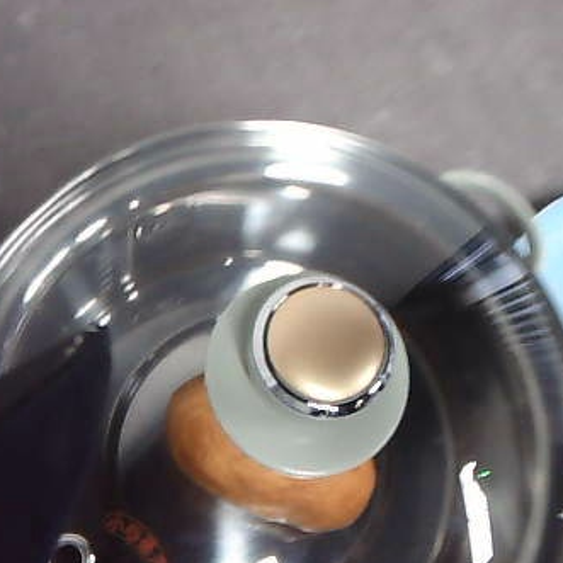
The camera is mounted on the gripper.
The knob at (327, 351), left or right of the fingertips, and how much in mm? left: 5 mm
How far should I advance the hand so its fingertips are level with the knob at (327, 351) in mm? about 99 mm
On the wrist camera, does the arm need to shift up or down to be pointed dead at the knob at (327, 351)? down
